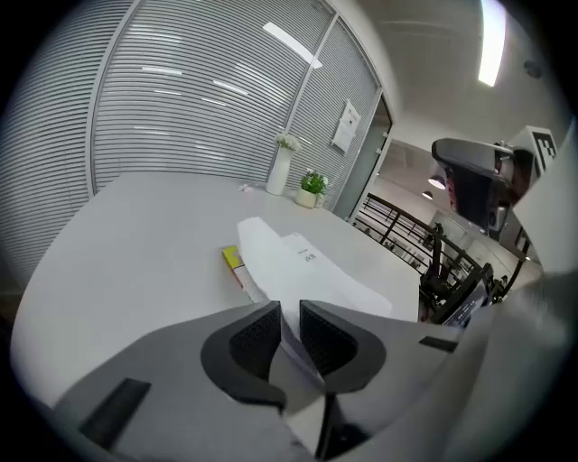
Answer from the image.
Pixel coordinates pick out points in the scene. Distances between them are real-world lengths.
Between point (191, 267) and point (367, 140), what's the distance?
about 300.2 cm
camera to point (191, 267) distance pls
about 18.9 cm
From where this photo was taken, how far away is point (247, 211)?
about 42.9 cm
